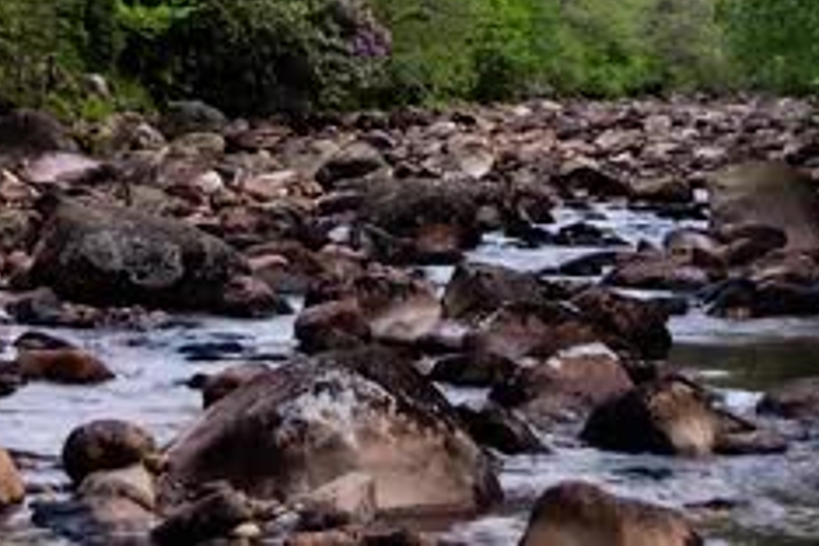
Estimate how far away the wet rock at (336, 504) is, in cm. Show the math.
Endpoints: (297, 502), (375, 501)
Actual span ≈ 34.6 cm
Apparent span = √((375 − 297)² + (502 − 501)²) = 78 px
Focal length ≈ 2220 px
Depth = focal length × actual span ÷ apparent span = 2220 × 34.6 ÷ 78 = 984.8 cm
